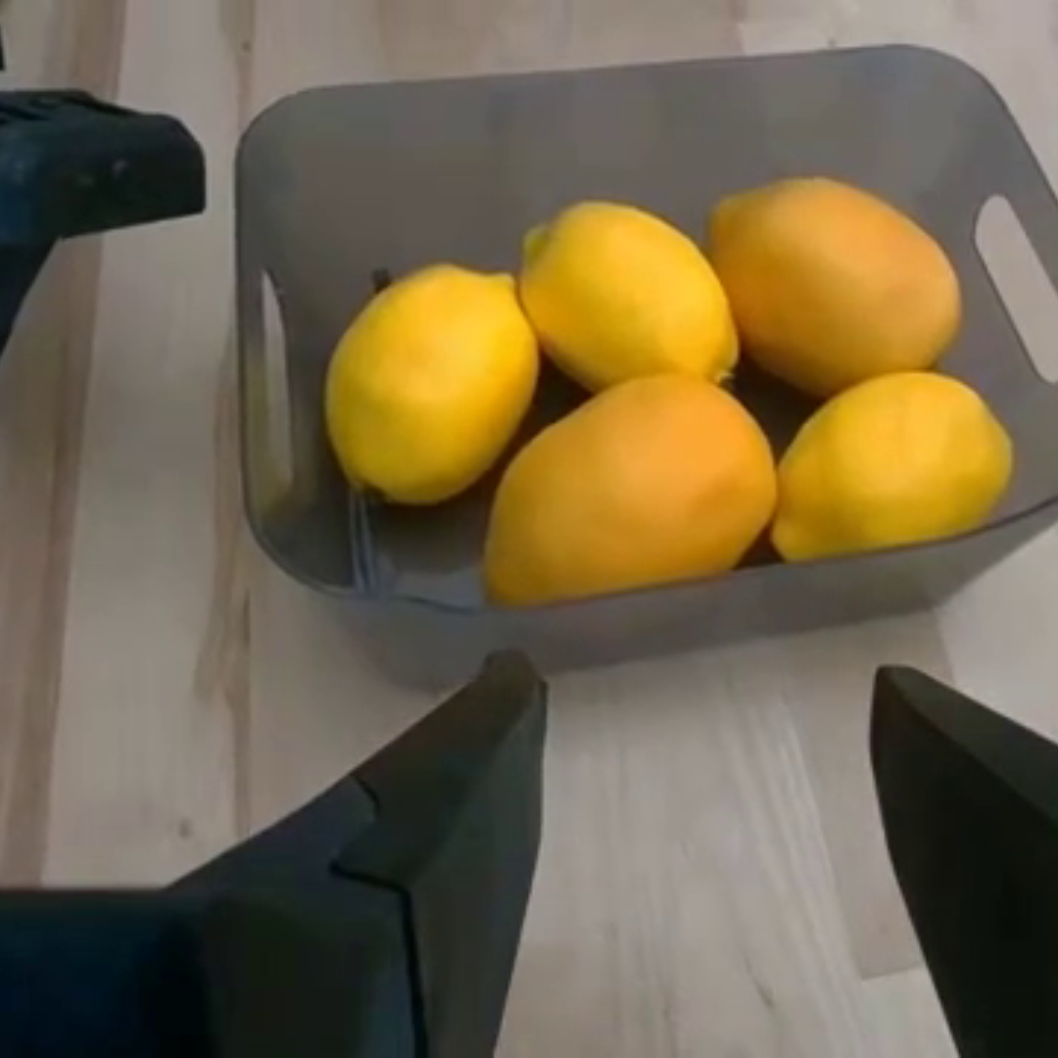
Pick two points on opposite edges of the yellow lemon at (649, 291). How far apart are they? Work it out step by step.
Physical size ≈ 5.4 cm
Opposite edges: (524, 301), (721, 286)
Size in pixels = sqrt((721 - 524)^2 + (301 - 286)^2) = 198 px
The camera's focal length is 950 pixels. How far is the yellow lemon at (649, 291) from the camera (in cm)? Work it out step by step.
Distance from the camera = focal length * physical size / size in pixels = 950 * 5.4 / 198 = 25.9 cm
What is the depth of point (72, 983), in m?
0.03
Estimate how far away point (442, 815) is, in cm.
6.7
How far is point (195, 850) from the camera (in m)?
0.23
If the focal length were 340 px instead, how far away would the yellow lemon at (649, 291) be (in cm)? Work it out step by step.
Distance from the camera = focal length * physical size / size in pixels = 340 * 5.4 / 198 = 9.3 cm
